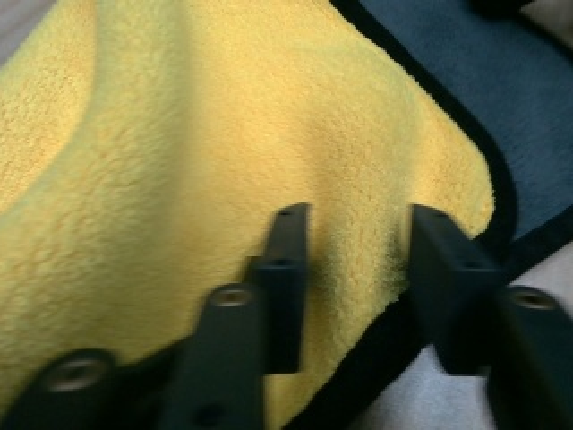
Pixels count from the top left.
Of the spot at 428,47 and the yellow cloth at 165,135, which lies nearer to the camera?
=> The yellow cloth at 165,135
